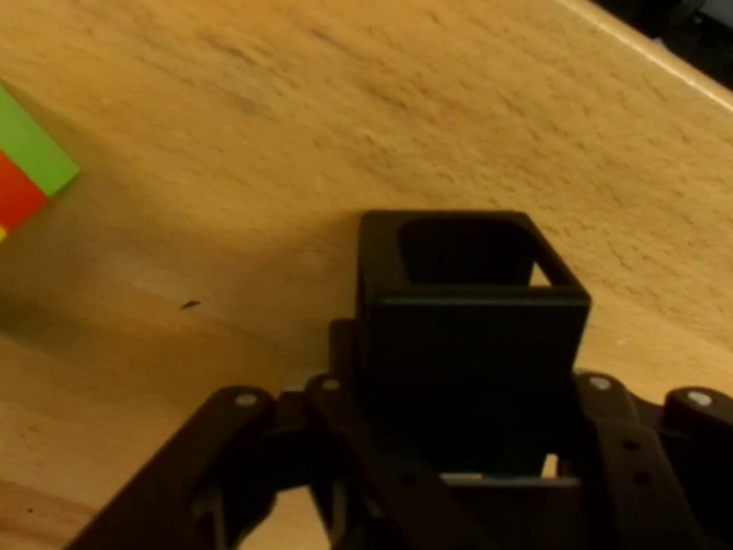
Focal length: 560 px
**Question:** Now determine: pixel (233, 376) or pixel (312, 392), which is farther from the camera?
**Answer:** Pixel (233, 376).

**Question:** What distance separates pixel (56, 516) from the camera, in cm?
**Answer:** 19.6 cm.

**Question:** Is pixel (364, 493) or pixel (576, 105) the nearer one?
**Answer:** Pixel (364, 493).

